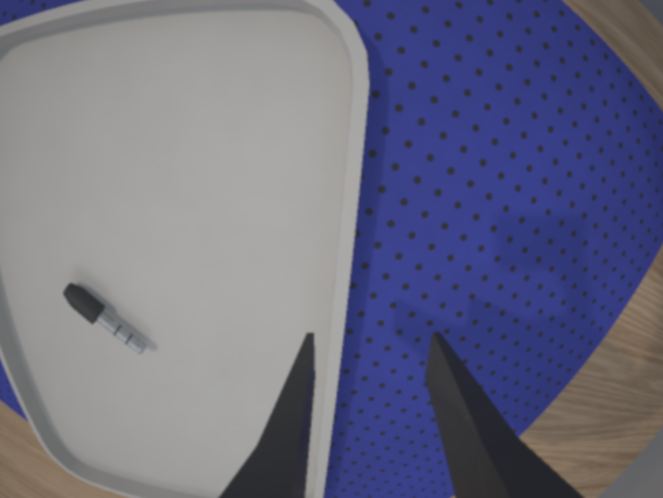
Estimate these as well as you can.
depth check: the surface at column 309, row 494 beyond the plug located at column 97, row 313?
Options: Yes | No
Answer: Yes
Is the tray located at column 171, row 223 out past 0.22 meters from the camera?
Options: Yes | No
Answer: No
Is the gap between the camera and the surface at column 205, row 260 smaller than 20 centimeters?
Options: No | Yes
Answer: Yes
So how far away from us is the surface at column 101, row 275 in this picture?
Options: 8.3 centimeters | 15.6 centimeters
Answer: 15.6 centimeters
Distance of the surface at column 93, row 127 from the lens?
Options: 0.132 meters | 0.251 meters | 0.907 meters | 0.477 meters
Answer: 0.132 meters
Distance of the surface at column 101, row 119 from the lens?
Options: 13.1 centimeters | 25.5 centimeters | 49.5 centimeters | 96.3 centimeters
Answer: 13.1 centimeters
